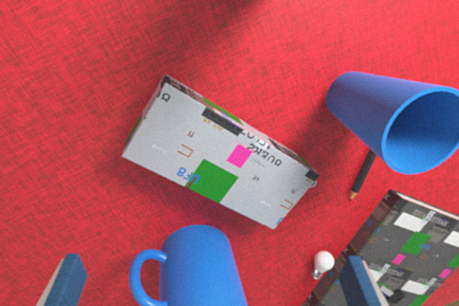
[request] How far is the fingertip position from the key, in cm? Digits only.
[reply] 41.1
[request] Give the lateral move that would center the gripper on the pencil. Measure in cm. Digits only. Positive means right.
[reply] 16.6
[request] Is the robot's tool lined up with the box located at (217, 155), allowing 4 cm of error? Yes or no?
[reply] no
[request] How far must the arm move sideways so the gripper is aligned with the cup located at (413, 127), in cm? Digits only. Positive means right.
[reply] 16.7
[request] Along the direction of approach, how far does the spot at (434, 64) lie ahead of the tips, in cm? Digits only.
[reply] 23.0
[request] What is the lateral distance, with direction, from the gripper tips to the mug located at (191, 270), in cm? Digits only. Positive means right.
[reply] -1.9
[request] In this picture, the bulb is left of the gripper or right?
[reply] right
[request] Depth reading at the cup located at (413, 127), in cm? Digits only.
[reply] 25.9
